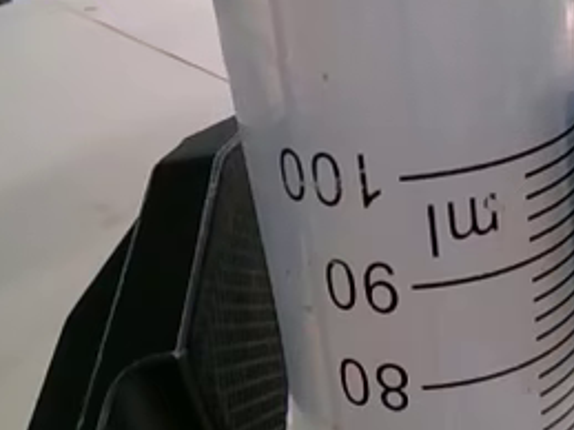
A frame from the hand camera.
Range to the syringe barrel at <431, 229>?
roughly 3.0 inches
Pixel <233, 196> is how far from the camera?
roughly 3.3 inches
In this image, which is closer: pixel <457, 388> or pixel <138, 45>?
pixel <457, 388>
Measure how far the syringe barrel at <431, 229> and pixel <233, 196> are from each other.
roughly 0.8 inches
